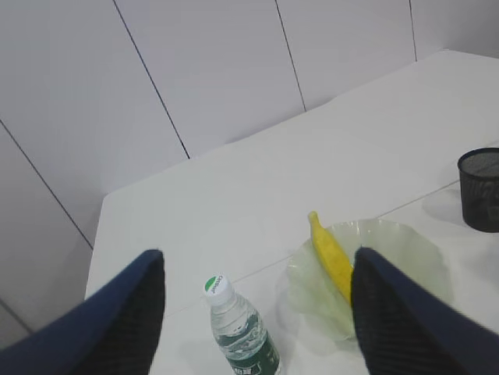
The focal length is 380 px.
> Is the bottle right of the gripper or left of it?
Should be left.
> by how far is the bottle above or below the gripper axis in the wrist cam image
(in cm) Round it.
Just 26 cm down.
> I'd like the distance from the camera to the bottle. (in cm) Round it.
I'd estimate 44 cm.
